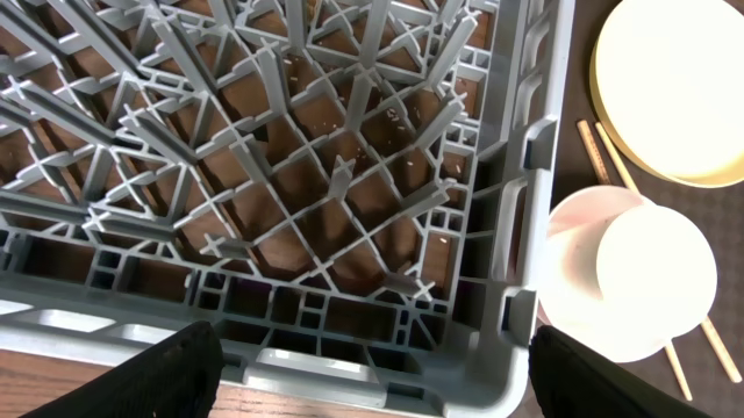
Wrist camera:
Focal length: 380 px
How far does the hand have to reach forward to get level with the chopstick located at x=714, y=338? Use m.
0.163
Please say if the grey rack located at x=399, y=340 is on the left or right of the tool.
right
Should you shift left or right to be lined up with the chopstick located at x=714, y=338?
right
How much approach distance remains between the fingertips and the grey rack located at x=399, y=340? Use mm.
127
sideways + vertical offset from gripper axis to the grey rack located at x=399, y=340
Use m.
right 0.018, down 0.128
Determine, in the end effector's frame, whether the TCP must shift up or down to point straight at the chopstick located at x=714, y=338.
down
